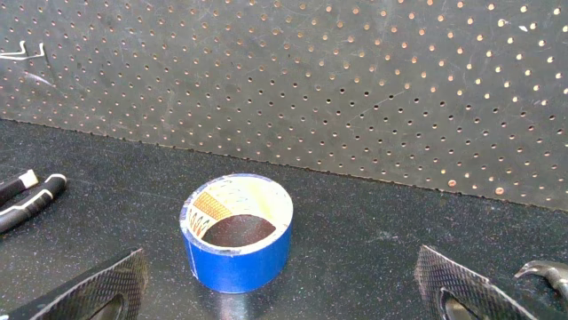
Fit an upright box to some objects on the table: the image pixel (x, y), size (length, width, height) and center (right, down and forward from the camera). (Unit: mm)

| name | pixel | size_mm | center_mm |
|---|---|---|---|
| blue tape roll | [222, 269] | [86, 84, 48] | [-37, 60, 244] |

